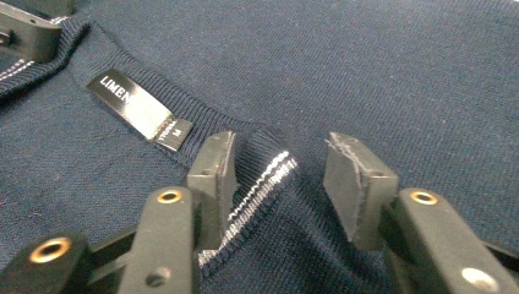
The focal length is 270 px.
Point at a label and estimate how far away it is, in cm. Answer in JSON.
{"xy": [164, 130], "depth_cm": 10.3}
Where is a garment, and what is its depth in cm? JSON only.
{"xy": [392, 72], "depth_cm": 11.0}
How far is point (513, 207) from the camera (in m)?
0.082
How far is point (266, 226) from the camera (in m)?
0.086
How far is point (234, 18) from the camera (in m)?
0.149
